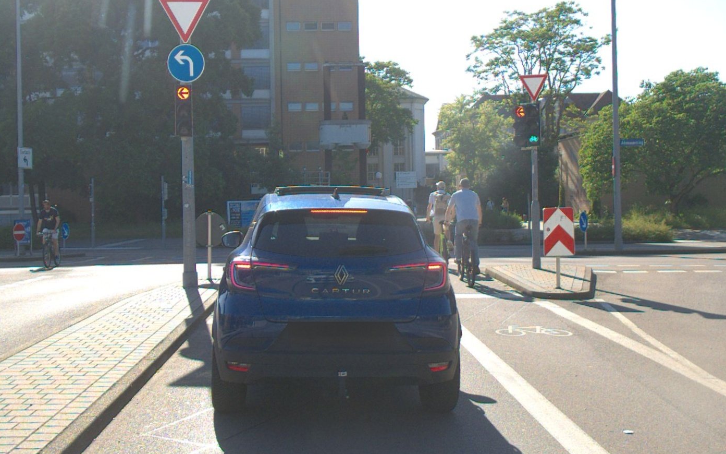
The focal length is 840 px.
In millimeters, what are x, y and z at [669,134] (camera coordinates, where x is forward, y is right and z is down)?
(42101, 15215, -4365)

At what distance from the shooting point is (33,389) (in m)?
6.29

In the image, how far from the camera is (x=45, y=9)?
51.2 meters

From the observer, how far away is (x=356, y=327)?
5632 millimetres

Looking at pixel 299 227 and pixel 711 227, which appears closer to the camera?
pixel 299 227

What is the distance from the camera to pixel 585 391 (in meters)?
6.96

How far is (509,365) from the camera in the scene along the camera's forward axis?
313 inches

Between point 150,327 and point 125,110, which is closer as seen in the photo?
point 150,327

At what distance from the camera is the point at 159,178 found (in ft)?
171

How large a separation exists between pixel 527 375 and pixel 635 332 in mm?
2996

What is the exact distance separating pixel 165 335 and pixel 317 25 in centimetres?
7296

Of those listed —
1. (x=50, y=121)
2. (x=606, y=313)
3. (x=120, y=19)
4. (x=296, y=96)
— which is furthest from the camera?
(x=296, y=96)

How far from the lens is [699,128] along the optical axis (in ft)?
140

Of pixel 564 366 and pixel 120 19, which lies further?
pixel 120 19

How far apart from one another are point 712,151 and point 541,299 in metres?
32.3

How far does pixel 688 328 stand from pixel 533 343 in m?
2.37

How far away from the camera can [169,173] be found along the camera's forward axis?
5261cm

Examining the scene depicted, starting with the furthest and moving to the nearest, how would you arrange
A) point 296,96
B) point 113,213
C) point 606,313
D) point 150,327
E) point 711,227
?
point 296,96 > point 113,213 > point 711,227 > point 606,313 > point 150,327

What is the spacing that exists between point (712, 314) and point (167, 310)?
7.19 meters

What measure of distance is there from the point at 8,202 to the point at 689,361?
6502cm

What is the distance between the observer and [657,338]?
9.54 metres

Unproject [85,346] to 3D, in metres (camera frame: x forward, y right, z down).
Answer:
(8.18, -2.71, 1.11)

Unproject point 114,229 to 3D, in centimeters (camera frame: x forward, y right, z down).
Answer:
(5265, -1568, 18)
